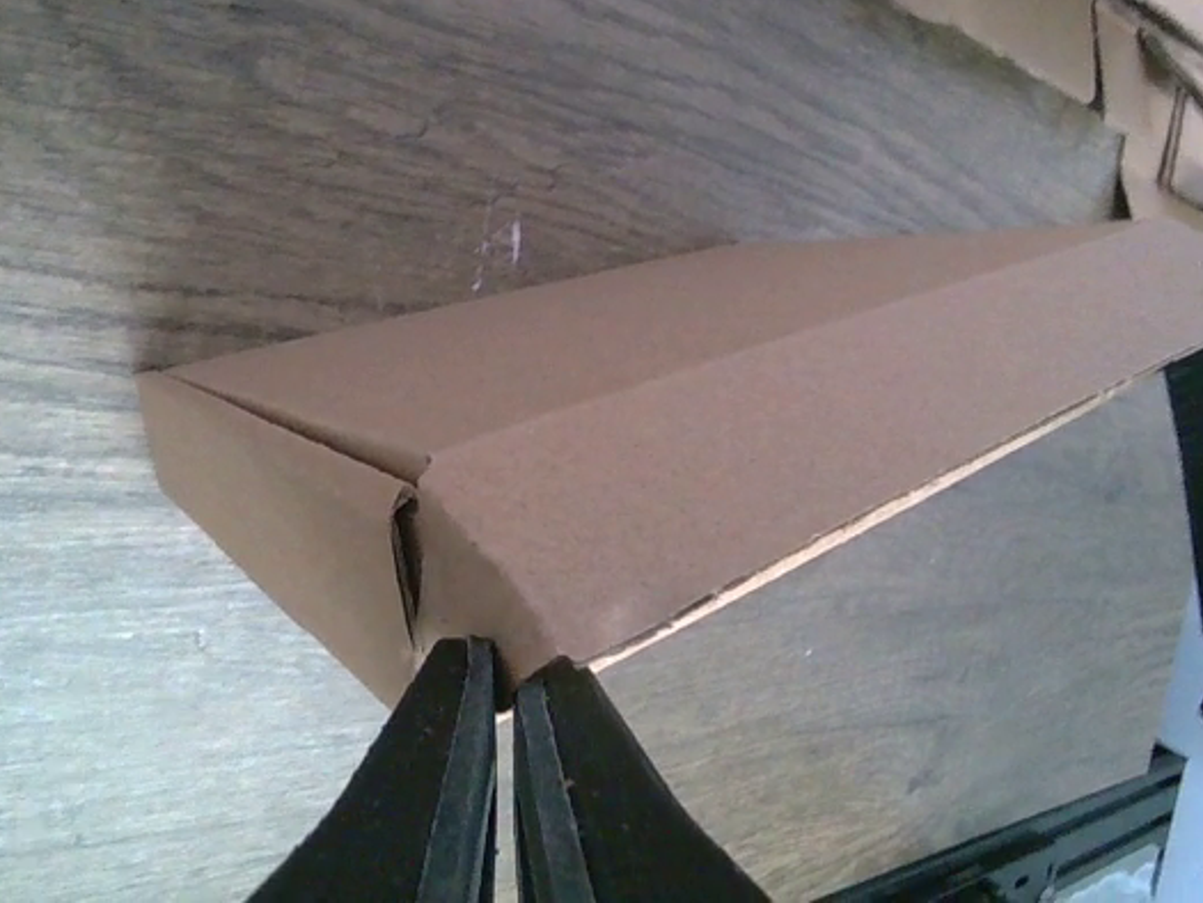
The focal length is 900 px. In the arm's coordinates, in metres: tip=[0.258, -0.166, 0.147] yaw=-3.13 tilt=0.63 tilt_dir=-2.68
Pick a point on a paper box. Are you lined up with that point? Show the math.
Paper box: pixel (557, 468)
Where the gripper would land if lowered straight down: (383, 593)
Gap right in the image ≈ 0.014 m
Gap up in the image ≈ 0.019 m
Image right, in the arm's axes = (cos(yaw), sin(yaw)) = (cos(-3.13), sin(-3.13)) = (-1.000, -0.012)
Image up, in the arm's axes = (-sin(yaw), cos(yaw)) = (0.012, -1.000)
Move = gap right * image right + gap up * image up = 0.014 * (-1.000, -0.012) + 0.019 * (0.012, -1.000) = (-0.014, -0.019) m
Goal = tip + move = (0.258, -0.166) + (-0.014, -0.019) = (0.244, -0.185) m
Length of the move = sqrt((-0.014)^2 + (-0.019)^2) = 0.024 m
Lined up (within 0.02 m)? 0.024 >= 0.02, so no
